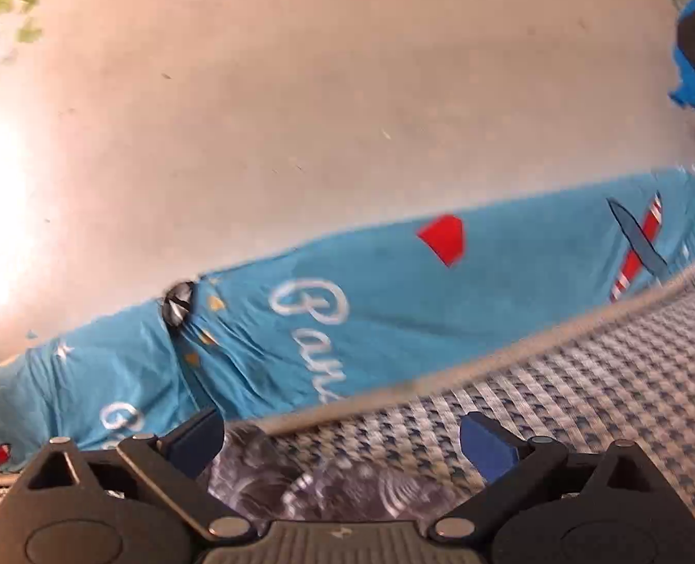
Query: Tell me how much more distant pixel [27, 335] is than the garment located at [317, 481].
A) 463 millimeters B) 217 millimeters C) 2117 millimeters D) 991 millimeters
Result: B
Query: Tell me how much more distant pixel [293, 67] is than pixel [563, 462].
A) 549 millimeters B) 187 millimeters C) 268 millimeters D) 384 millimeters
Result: D
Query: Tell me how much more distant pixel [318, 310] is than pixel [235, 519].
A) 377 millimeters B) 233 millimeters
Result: A
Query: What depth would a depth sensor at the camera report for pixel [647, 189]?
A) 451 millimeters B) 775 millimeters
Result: A
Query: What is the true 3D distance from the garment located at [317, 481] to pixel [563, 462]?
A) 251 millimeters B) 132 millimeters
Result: A
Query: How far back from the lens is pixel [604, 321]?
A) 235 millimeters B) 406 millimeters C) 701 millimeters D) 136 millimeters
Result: B
